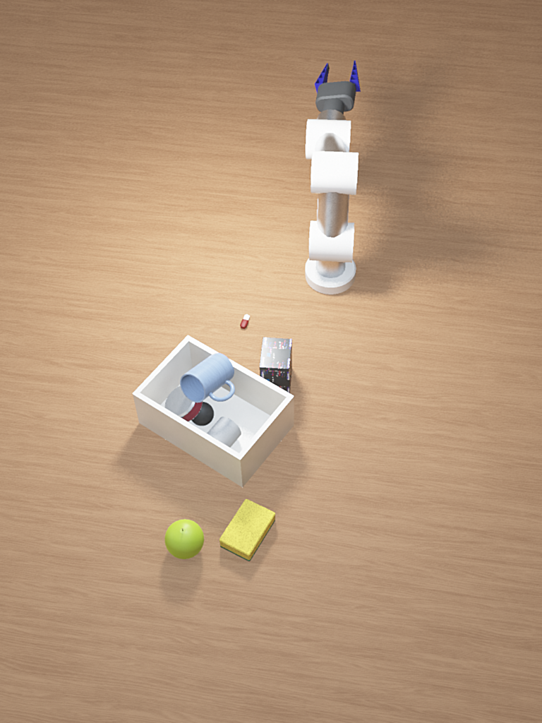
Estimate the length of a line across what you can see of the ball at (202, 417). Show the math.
Physical size: about 5.3 cm
Endpoints: (198, 425), (210, 405)
Size in the image = sqrt((210 - 198)^2 + (425 - 405)^2) = 23 px
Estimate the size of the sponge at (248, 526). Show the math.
Physical size: about 11.8 cm
Endpoints: (233, 553), (261, 506)
Size in the image = sqrt((261 - 233)^2 + (553 - 506)^2) = 55 px
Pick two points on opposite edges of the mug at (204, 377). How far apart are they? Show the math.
Physical size: about 12.0 cm
Endpoints: (180, 378), (233, 376)
Size in the image = sqrt((233 - 180)^2 + (378 - 376)^2) = 53 px
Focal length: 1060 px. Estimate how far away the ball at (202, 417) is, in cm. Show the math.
Distance from the camera = focal length * physical size / size in the image = 1060 * 5.3 / 23 = 244.3 cm
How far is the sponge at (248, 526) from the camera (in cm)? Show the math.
Distance from the camera = focal length * physical size / size in the image = 1060 * 11.8 / 55 = 227.4 cm
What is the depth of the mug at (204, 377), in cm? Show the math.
Distance from the camera = focal length * physical size / size in the image = 1060 * 12.0 / 53 = 240.0 cm
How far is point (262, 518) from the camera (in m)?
2.273
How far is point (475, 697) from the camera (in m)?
2.068
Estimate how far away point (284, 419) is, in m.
2.378
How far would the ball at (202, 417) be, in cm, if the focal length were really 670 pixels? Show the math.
Distance from the camera = focal length * physical size / size in the image = 670 * 5.3 / 23 = 154.4 cm
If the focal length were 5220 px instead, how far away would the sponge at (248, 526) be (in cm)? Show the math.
Distance from the camera = focal length * physical size / size in the image = 5220 * 11.8 / 55 = 1119.9 cm
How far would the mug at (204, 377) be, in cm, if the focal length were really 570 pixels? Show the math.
Distance from the camera = focal length * physical size / size in the image = 570 * 12.0 / 53 = 129.1 cm
